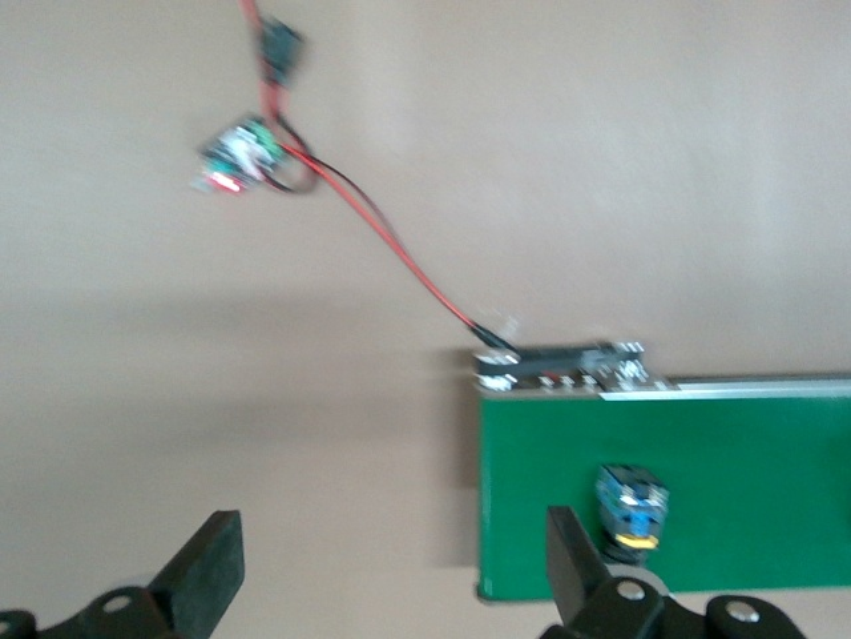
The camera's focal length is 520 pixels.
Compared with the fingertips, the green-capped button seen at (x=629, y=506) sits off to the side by 14cm to the right.
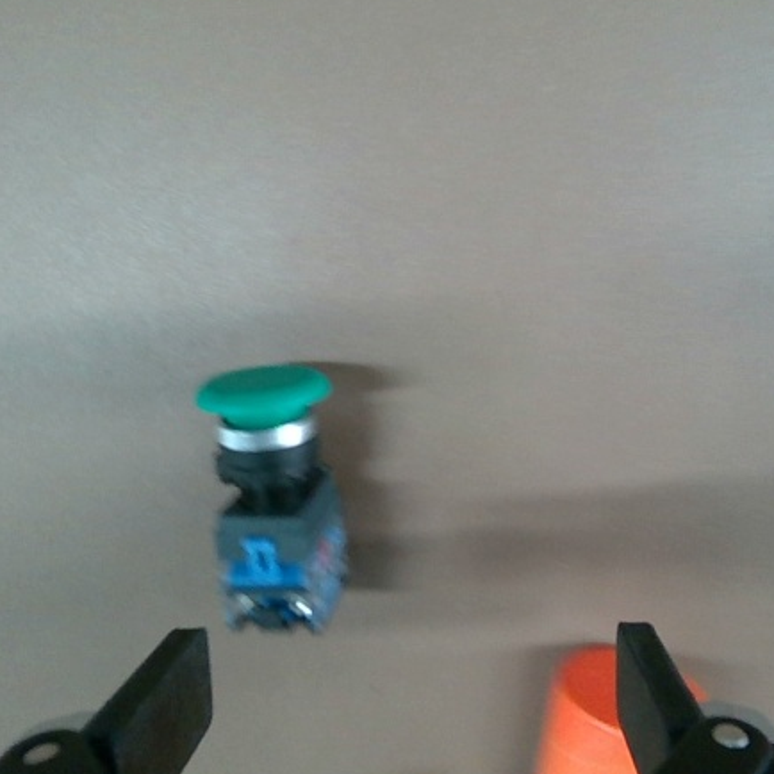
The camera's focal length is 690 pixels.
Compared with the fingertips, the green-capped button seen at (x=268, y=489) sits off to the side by 5cm to the left.
